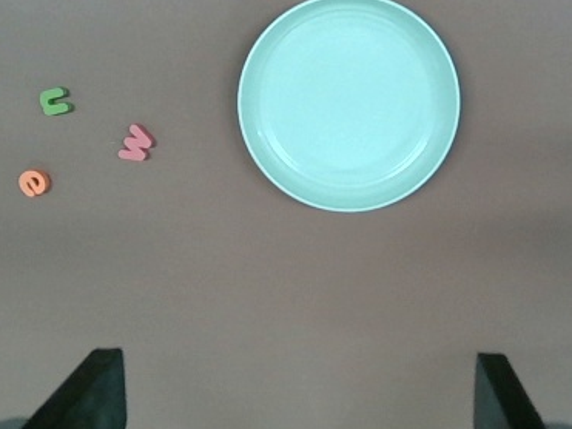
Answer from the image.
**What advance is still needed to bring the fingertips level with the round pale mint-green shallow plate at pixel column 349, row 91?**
It's 40.0 cm.

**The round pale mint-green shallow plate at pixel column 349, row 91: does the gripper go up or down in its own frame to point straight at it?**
Shift up.

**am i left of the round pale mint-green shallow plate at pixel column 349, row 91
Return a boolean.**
True

